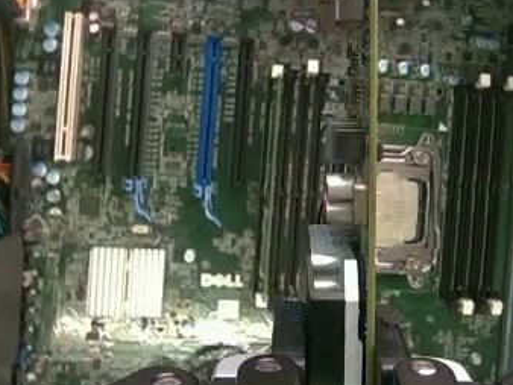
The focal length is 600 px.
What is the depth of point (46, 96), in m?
0.35
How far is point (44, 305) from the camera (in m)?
0.35
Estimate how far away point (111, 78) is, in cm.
35.7
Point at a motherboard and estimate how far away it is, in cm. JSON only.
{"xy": [181, 96], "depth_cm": 36.7}
